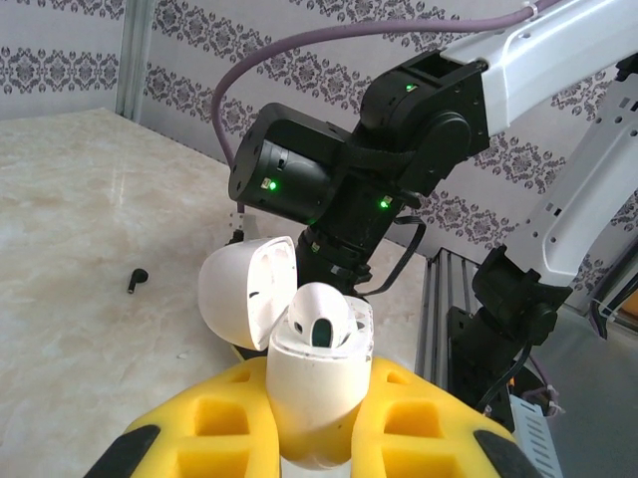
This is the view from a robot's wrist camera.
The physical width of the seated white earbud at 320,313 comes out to 1.3 centimetres.
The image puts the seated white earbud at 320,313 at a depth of 7.2 centimetres.
